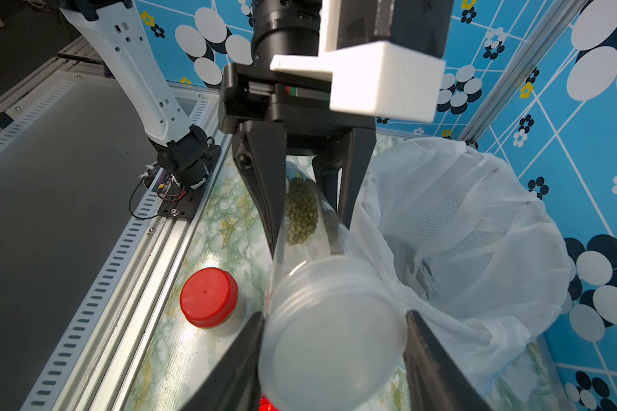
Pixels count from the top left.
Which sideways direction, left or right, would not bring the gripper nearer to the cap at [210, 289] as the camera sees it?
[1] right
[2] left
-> 1
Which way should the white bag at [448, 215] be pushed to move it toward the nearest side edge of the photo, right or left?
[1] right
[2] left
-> 1
